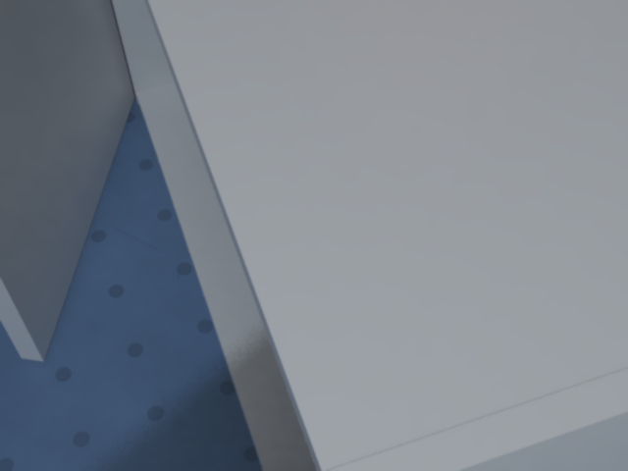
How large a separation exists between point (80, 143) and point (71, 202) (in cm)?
3.7

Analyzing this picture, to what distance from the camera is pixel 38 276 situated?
2.074 feet

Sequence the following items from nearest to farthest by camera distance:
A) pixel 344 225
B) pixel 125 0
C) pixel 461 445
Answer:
pixel 461 445 < pixel 344 225 < pixel 125 0

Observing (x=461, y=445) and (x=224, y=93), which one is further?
(x=224, y=93)

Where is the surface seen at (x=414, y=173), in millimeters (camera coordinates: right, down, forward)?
(33, -21, 364)

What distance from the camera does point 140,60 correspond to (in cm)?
73.7

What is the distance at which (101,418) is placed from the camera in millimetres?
639

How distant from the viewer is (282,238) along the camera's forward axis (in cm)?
35.2

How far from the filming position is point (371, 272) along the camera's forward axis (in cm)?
34.4

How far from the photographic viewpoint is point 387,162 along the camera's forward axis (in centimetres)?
36.7

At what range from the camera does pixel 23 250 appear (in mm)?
604

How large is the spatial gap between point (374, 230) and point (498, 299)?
0.150ft

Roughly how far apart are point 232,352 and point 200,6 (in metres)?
0.282

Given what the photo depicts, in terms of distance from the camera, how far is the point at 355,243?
0.350m

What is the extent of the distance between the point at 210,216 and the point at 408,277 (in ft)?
1.221

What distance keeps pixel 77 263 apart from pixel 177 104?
5.30 inches

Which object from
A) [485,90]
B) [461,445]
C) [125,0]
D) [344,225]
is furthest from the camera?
[125,0]

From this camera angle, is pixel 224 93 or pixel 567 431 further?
pixel 224 93

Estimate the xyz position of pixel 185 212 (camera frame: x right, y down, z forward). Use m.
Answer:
(-0.082, -0.015, 0.704)

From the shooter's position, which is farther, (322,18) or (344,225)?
(322,18)

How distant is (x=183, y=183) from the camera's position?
71.7 centimetres

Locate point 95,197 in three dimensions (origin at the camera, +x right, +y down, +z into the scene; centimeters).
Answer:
(-14.2, -2.5, 71.5)

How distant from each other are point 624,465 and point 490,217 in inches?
3.62
